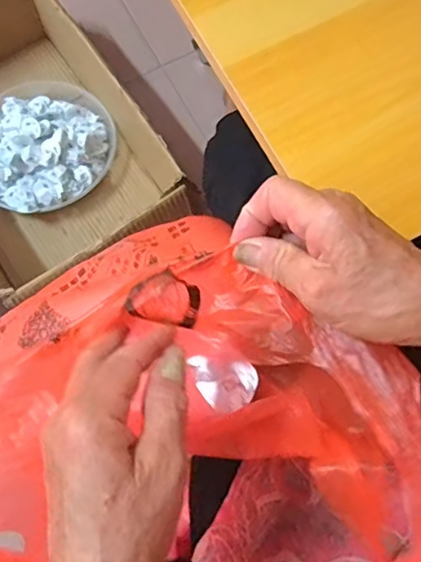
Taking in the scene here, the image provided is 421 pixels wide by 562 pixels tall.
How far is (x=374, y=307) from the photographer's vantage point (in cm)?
27.5

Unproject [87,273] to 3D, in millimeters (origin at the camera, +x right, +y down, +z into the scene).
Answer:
(-101, -7, 448)

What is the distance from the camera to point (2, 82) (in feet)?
2.958

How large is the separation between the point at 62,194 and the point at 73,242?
8.0 centimetres

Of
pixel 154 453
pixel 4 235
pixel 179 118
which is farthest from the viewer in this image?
pixel 179 118

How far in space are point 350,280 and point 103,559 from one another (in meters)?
0.166

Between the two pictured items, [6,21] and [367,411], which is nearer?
[367,411]

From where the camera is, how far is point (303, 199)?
0.288 m

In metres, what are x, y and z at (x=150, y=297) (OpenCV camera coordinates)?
(-0.035, 0.009, 0.320)

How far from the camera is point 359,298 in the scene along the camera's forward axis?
10.93 inches

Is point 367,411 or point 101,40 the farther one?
point 101,40

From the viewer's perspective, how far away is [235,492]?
0.411 meters

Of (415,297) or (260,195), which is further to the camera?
(260,195)

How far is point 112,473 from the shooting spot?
0.246m

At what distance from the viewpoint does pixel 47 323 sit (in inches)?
15.67

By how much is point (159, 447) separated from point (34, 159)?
2.113 feet

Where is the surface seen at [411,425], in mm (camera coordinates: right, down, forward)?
(102, 73, 295)

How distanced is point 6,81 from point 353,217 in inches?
32.22

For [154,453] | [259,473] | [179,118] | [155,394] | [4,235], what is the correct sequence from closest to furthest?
[154,453] < [155,394] < [259,473] < [4,235] < [179,118]

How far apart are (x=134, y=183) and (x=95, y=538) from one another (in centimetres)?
69.7

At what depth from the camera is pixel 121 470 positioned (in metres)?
0.248

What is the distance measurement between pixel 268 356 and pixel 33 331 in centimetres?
18.4

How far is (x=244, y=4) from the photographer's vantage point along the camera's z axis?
39.7 cm
